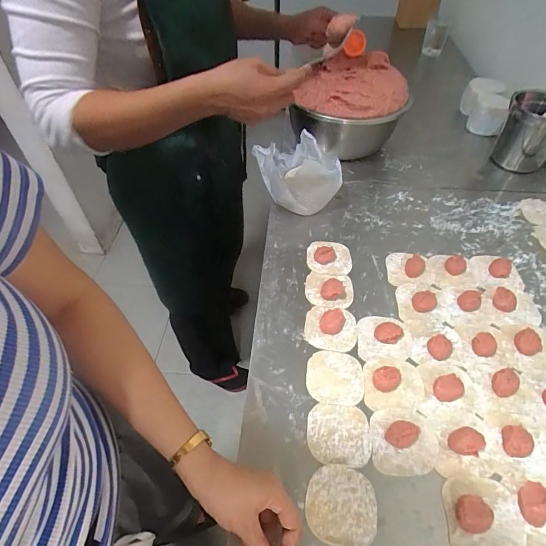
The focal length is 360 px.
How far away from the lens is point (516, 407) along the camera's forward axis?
18.58 inches

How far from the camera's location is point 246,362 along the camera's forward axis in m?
1.333

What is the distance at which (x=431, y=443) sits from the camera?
1.463 ft

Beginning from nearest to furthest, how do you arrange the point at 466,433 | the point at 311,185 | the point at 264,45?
the point at 466,433 < the point at 311,185 < the point at 264,45

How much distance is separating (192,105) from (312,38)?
0.443 m

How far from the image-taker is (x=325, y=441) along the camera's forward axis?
45.0 cm

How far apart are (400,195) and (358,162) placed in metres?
0.154

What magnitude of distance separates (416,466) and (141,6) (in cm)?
70.8

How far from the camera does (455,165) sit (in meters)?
0.823

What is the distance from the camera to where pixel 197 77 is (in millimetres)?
430

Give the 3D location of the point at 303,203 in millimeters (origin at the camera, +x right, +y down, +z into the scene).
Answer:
(58, -132, 678)

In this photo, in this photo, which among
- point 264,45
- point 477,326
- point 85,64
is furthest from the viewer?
point 264,45

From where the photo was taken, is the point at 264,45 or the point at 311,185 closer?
the point at 311,185

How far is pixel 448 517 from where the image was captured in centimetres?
39.6

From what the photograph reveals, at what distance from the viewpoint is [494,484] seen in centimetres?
41.5

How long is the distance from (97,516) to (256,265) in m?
1.295

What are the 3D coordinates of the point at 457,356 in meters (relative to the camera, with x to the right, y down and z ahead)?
(0.266, 0.121, 0.519)

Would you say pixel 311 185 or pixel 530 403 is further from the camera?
pixel 311 185

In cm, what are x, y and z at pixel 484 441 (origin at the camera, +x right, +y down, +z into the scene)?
(25.1, 20.0, 42.8)

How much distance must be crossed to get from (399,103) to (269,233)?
369 mm

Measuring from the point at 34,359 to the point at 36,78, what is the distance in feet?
1.435

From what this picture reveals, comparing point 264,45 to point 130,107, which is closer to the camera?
point 130,107

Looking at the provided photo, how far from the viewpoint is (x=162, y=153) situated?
695 mm
